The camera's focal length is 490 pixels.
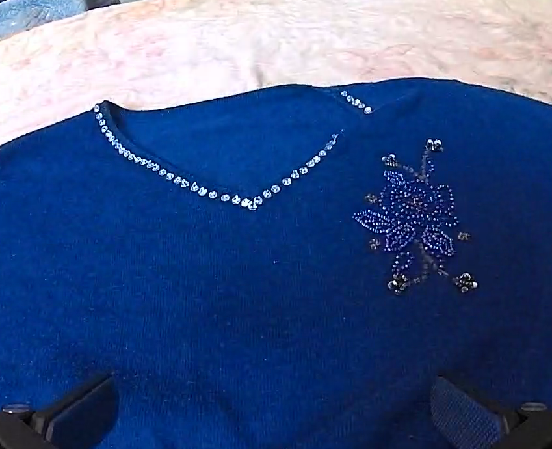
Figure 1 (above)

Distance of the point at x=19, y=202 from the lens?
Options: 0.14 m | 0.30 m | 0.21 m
0.30 m
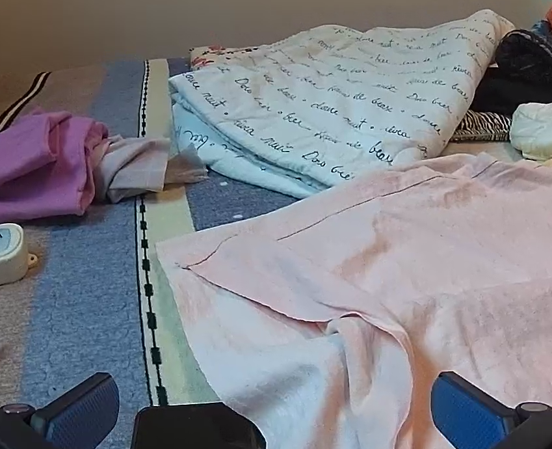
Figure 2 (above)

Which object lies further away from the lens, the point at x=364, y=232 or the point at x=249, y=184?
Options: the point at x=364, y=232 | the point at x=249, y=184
the point at x=249, y=184
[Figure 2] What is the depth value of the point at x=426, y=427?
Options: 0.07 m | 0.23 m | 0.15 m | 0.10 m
0.23 m
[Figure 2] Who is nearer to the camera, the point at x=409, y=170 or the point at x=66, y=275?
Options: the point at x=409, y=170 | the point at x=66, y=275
the point at x=66, y=275
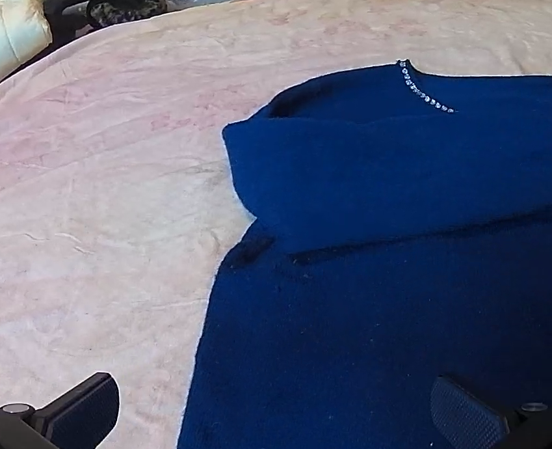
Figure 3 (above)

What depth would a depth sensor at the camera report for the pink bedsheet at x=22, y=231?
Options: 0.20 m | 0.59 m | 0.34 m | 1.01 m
0.34 m
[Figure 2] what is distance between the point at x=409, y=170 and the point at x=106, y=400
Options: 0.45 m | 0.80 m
0.45 m
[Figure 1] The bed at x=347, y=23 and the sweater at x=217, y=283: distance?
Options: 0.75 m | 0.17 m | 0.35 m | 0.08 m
0.35 m
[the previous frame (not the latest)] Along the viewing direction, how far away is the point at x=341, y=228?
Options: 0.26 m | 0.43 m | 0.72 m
0.43 m
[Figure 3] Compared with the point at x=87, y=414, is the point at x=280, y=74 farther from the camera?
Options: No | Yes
Yes
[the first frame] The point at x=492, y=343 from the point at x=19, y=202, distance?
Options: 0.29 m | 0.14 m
0.29 m
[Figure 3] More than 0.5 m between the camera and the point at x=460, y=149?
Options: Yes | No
No
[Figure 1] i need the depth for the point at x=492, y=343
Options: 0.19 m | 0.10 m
0.19 m
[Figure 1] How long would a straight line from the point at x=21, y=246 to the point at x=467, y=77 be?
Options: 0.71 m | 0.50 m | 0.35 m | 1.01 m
0.35 m
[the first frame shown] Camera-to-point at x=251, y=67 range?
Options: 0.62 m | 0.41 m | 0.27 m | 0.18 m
0.41 m
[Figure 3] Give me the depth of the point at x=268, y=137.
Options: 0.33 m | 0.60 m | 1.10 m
0.33 m
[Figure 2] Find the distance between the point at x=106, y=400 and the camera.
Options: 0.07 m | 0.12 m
0.12 m
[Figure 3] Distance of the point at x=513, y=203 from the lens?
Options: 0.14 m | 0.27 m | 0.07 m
0.27 m
